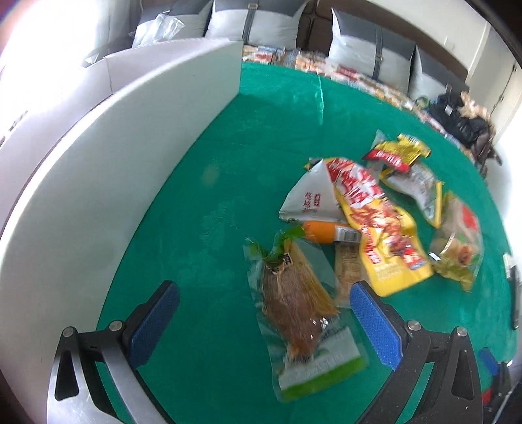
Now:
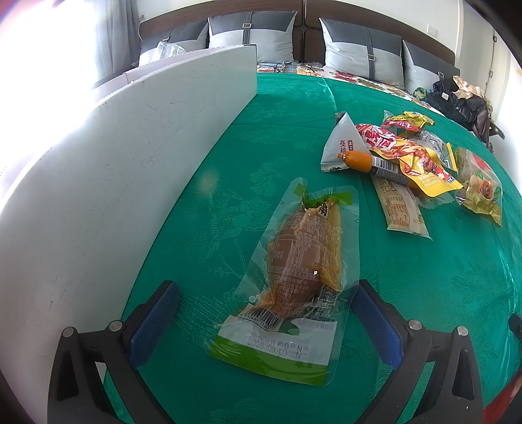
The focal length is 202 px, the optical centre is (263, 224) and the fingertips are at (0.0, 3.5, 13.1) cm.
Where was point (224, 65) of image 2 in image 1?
[203, 70]
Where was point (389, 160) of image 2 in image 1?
[354, 228]
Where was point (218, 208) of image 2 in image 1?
[166, 258]
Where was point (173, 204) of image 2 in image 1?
[127, 244]
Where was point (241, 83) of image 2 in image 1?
[218, 88]
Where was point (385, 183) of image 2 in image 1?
[345, 247]
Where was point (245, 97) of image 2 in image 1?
[222, 100]
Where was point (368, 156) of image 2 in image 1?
[331, 226]
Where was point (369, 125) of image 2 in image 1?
[349, 163]
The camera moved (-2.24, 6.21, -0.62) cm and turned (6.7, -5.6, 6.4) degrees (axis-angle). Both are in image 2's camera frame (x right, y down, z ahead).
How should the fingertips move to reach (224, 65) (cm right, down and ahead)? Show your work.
Match in image 1: (203, 70)
Lens distortion: too large to triangulate
Estimated depth ≈ 16.7 cm
Right of the camera ≈ -4.2 cm
Down from the camera ≈ -17.5 cm
Offset = (right, down, depth) - fingertips = (-4.2, -17.5, 16.7) - (0.0, 3.5, 13.1) = (-4.2, -21.0, 3.6) cm
Between the fingers? no
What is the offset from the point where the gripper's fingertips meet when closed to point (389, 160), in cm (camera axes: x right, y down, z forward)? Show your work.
Match in image 1: (354, 228)
Lens distortion: too large to triangulate
Estimated depth ≈ 13.8 cm
Right of the camera ≈ 10.5 cm
Down from the camera ≈ -5.3 cm
Offset = (right, down, depth) - fingertips = (10.5, -5.3, 13.8) - (0.0, 3.5, 13.1) = (10.5, -8.8, 0.7) cm
Between the fingers? no
